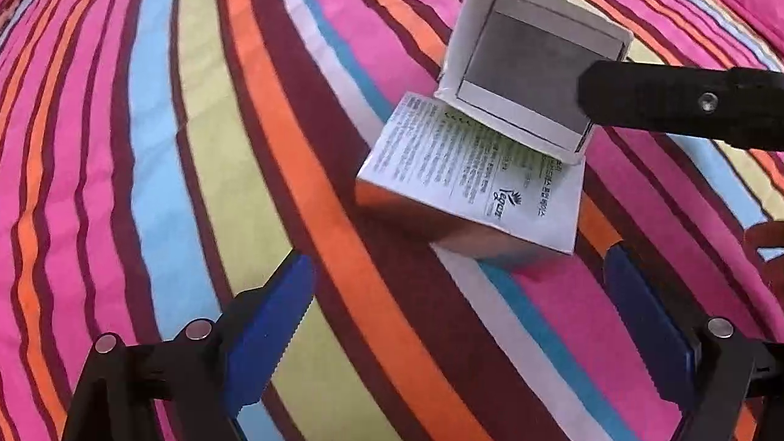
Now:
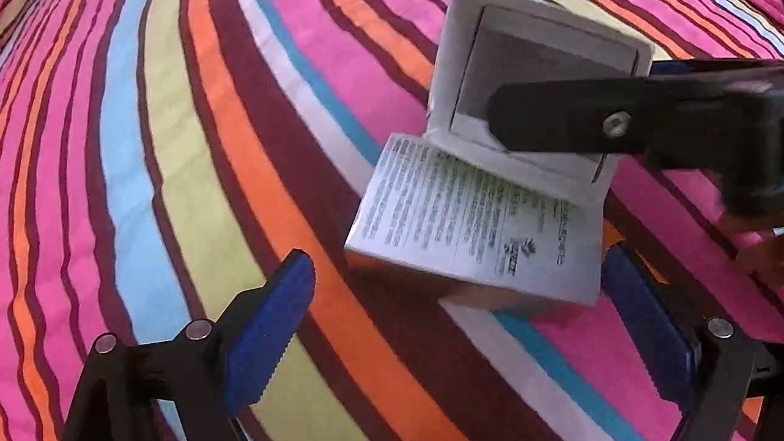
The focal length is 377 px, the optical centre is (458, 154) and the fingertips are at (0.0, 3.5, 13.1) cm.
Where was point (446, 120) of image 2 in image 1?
[456, 84]
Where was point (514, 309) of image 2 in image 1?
[497, 260]
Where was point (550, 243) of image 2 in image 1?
[533, 197]
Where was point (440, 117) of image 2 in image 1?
[452, 78]
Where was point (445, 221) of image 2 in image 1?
[445, 166]
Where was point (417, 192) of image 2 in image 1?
[424, 140]
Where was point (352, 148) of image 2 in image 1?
[368, 107]
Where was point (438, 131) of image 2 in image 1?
[448, 90]
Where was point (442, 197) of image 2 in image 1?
[445, 146]
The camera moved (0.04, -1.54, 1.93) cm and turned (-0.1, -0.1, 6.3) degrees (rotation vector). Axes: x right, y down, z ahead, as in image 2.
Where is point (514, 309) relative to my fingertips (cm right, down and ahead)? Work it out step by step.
Match in image 1: (497, 260)
Lens distortion: too large to triangulate
Depth ≈ 11.7 cm
Right of the camera ≈ 1.9 cm
Down from the camera ≈ 5.2 cm
From the fingertips = (right, down, depth) - fingertips = (1.9, 5.2, 11.7) - (0.0, 3.5, 13.1) = (1.9, 1.7, -1.4) cm
Between the fingers? maybe
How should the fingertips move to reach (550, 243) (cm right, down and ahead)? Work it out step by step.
Match in image 1: (533, 197)
Lens distortion: small
Without the rotation = (533, 197) rotated by (0.1, 0.1, -6.3) degrees = (538, 188)
Parallax in y = 188 - 243 = -55 px
Pixels from centre = 188 - 154 = 34 px
Depth = (focal length × move down - pixels from centre × move ahead) / parallax = (377 × (-1.54) - 34 × 1.93) / (-55) = (-580.58 - 65.62) / (-55) = -646.2 / (-55) = 11.7 cm
Right of the camera ≈ 3.0 cm
Down from the camera ≈ 2.9 cm
From the fingertips = (right, down, depth) - fingertips = (3.0, 2.9, 11.7) - (0.0, 3.5, 13.1) = (3.0, -0.6, -1.4) cm
Between the fingers? maybe
